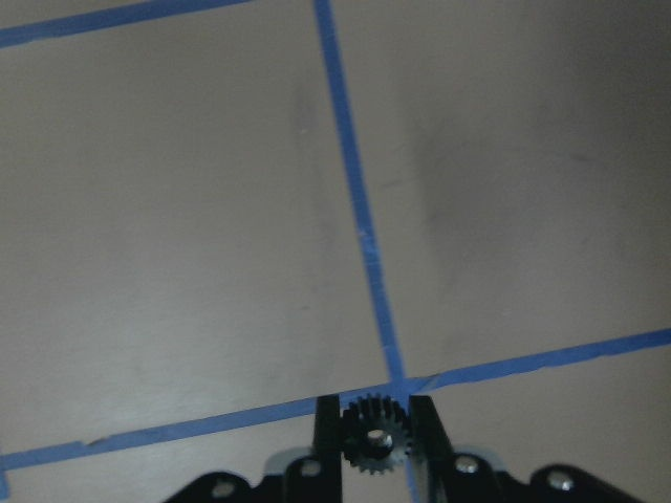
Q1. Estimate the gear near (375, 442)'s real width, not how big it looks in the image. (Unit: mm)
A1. about 18 millimetres

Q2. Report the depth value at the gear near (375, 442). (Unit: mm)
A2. about 136 millimetres

